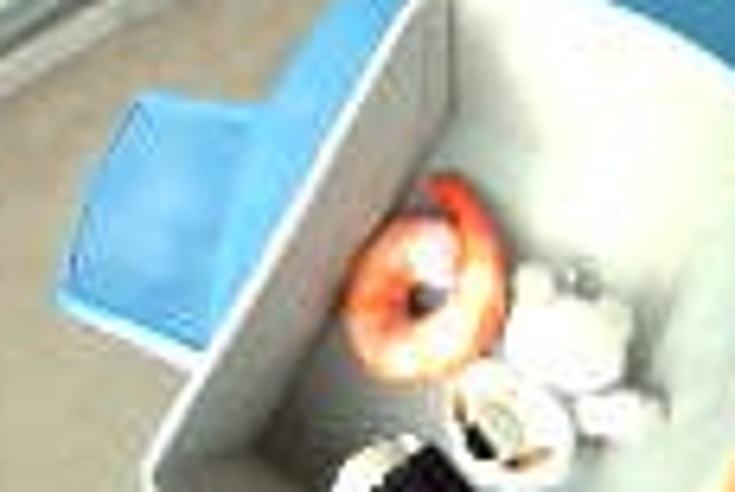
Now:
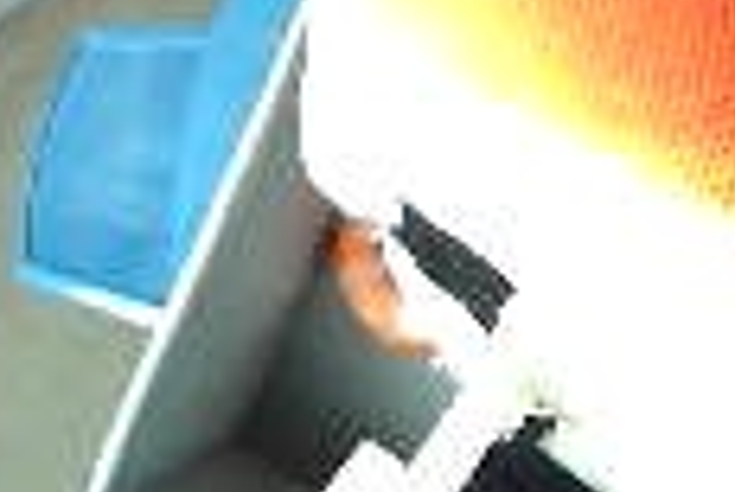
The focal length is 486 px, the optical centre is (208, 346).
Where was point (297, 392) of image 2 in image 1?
[304, 417]
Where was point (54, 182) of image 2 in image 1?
[103, 221]
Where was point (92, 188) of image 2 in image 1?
[139, 233]
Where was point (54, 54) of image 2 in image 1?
[108, 108]
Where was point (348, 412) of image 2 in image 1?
[347, 432]
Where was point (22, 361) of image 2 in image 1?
[43, 387]
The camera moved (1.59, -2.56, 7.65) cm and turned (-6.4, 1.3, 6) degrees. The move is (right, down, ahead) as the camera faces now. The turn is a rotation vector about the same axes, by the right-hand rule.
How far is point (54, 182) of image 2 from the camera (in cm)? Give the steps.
Match in image 1: (103, 221)
Lens distortion: too large to triangulate
Depth by eye ≈ 80.2 cm
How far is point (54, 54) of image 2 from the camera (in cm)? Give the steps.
Match in image 1: (108, 108)
Lens distortion: too large to triangulate
Depth by eye ≈ 139.5 cm
